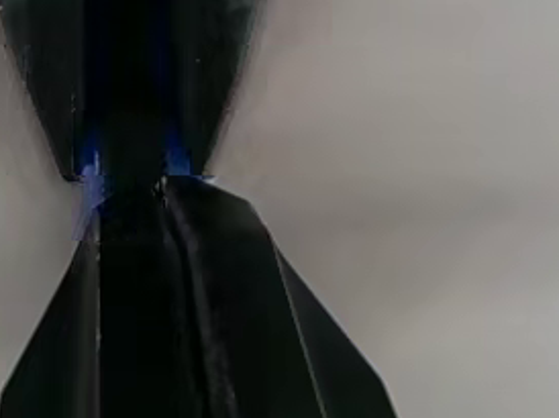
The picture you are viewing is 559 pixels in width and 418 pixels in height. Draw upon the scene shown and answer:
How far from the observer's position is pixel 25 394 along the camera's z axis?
6.3cm

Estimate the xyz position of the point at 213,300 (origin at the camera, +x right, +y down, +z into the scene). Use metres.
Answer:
(-0.006, 0.008, 0.068)

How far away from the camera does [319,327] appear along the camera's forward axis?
71 millimetres

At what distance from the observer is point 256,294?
2.75 inches

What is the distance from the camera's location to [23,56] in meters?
0.100

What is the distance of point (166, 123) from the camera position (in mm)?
109

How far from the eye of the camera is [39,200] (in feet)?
0.355

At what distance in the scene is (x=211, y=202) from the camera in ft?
0.260

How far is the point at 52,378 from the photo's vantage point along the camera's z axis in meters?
0.064

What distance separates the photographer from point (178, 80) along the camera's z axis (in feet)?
0.352
